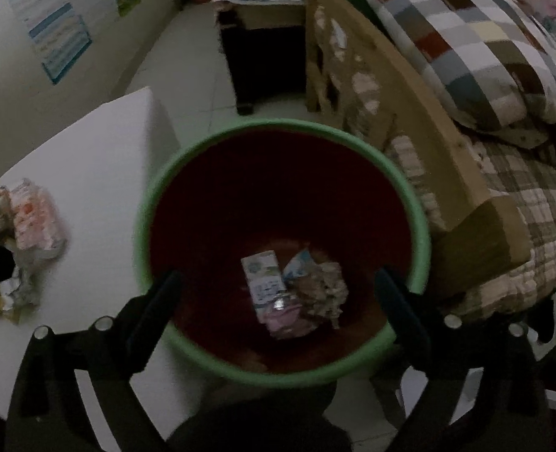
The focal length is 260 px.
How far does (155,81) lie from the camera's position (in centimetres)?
112.0

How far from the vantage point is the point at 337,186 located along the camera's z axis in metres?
0.282

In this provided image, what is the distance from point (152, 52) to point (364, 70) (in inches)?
65.68

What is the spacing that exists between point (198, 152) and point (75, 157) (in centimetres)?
25.3

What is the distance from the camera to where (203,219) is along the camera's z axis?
0.292 meters

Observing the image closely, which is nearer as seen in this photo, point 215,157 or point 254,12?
point 215,157

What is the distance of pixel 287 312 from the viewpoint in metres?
0.285

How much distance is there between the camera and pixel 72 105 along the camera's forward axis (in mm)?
739

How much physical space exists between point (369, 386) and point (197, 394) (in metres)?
0.488

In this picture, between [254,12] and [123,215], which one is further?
[254,12]

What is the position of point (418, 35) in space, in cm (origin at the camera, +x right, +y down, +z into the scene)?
(23.1, -30.0, 27.9)

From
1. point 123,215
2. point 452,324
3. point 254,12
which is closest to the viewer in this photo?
point 452,324

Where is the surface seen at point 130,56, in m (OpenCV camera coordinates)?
(-0.932, -1.025, 1.135)

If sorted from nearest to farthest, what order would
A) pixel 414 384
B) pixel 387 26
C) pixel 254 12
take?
pixel 414 384
pixel 387 26
pixel 254 12

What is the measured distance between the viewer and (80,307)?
0.206m

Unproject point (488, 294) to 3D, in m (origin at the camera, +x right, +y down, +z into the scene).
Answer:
(0.182, 0.066, 0.161)

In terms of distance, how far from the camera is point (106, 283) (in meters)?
0.217

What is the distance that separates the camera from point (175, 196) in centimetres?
23.5

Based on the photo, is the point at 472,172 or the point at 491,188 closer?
the point at 472,172

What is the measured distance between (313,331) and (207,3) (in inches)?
110.07

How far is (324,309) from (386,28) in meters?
0.509

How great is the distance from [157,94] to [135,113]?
3.160ft

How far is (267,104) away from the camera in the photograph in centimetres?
92.2
